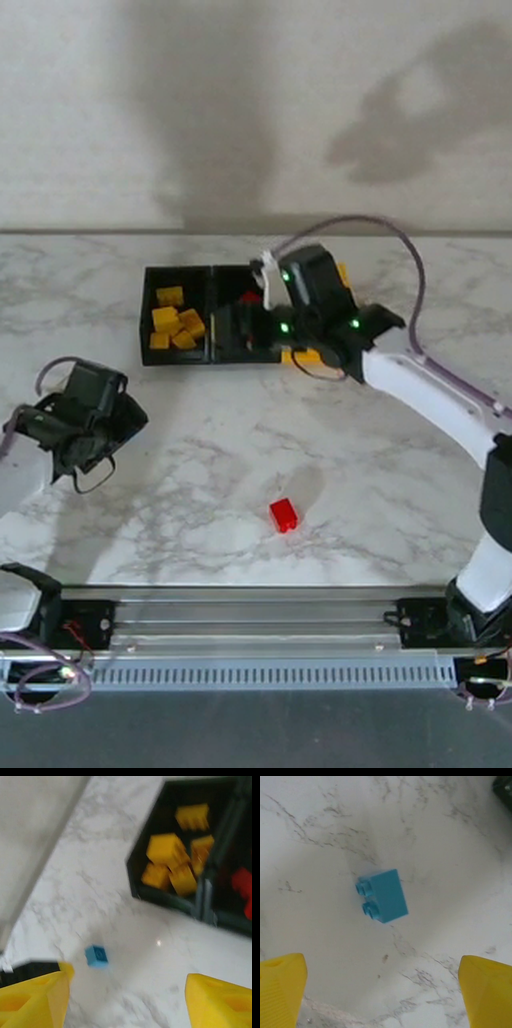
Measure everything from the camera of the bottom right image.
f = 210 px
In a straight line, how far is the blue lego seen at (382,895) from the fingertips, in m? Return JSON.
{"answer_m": 0.048}
